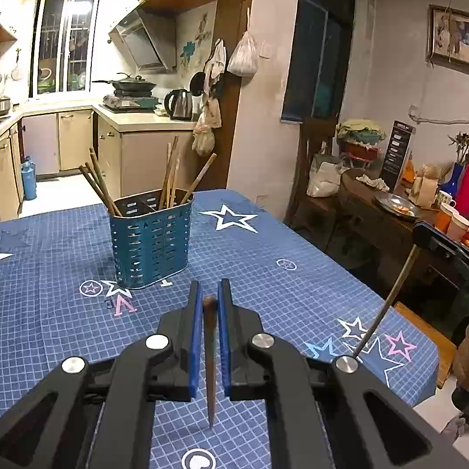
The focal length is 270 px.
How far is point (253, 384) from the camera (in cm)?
6.1
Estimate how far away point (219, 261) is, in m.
0.539
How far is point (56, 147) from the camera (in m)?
2.442
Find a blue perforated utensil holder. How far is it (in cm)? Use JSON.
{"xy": [151, 238], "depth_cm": 41.9}
